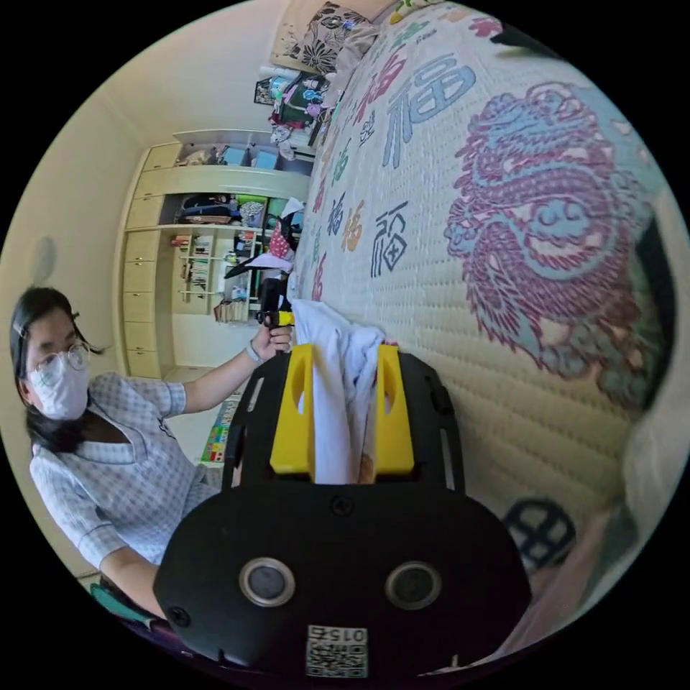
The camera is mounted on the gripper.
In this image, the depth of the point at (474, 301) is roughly 79 mm.
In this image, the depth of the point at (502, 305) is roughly 66 mm.
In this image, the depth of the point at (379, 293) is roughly 157 mm.
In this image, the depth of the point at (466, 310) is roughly 83 mm.
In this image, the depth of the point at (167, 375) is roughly 2179 mm.
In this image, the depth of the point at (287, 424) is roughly 72 mm.
